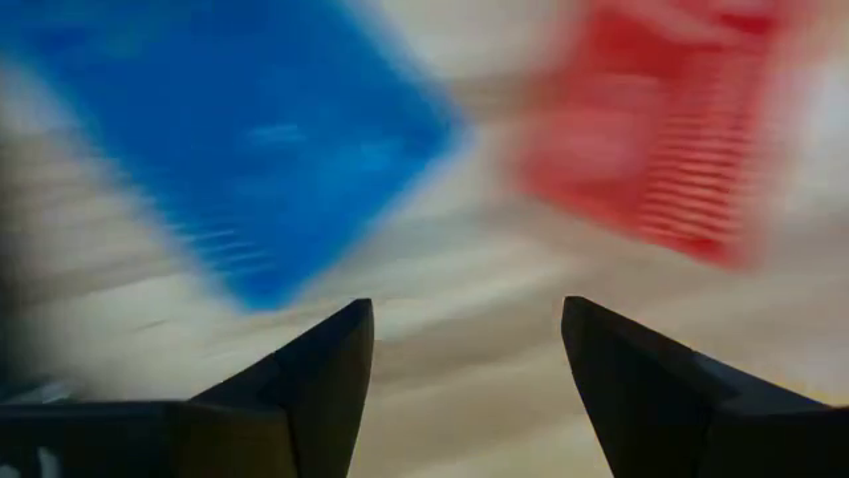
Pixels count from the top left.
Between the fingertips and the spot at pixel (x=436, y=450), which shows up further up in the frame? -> The fingertips
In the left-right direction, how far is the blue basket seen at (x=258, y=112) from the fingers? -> 9.9cm to the left
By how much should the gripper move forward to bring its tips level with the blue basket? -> Around 13.5cm
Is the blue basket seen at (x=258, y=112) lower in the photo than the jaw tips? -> No
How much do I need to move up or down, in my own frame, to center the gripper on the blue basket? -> 4.3cm up
